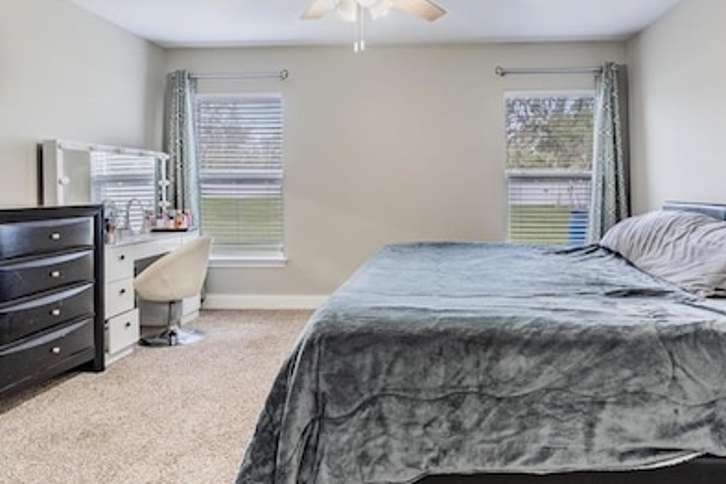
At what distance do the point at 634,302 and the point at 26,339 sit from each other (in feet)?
9.77

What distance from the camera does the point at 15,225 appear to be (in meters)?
2.87

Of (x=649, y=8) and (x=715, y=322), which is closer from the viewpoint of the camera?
(x=715, y=322)

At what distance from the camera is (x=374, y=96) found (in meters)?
4.64

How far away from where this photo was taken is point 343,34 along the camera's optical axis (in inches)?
169

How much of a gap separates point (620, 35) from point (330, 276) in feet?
11.1

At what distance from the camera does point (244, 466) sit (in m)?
1.56

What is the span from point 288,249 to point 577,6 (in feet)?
10.6

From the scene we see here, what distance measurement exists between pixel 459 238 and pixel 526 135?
112cm

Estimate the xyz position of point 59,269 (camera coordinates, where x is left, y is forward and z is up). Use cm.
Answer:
(170, 317, -14)

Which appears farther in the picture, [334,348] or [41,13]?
[41,13]

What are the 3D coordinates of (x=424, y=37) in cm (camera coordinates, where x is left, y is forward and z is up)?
(-55, 429, 179)

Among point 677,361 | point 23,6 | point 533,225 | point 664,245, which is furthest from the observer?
point 533,225

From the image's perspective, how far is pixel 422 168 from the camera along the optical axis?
4632 mm

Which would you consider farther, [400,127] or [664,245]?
[400,127]

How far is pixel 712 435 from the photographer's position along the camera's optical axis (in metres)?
1.41

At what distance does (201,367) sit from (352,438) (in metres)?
2.20

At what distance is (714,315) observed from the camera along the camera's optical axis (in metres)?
1.52

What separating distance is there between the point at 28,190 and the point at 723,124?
441cm

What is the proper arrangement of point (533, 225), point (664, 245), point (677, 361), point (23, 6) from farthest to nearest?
point (533, 225) > point (23, 6) > point (664, 245) > point (677, 361)

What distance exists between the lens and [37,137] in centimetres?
362

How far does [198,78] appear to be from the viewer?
16.1ft

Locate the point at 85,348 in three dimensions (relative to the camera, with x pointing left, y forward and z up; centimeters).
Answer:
(166, 343, -63)
